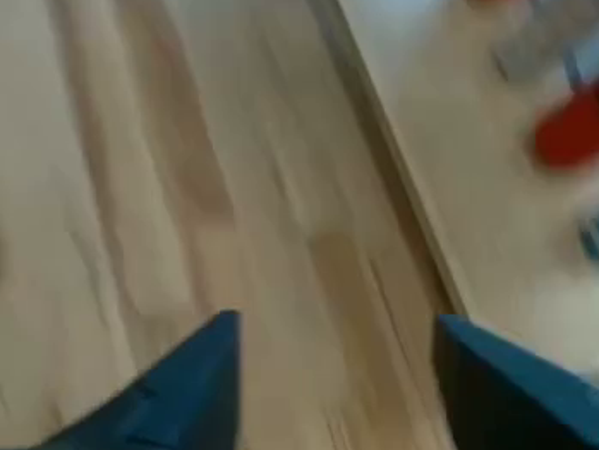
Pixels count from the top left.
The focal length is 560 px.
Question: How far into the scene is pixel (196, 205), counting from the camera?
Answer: 15.0 inches

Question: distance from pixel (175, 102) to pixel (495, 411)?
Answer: 14.3 inches

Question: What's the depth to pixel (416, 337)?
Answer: 15.8 inches

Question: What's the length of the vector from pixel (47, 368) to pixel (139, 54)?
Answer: 9.0 inches

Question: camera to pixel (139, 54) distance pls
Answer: 16.1 inches

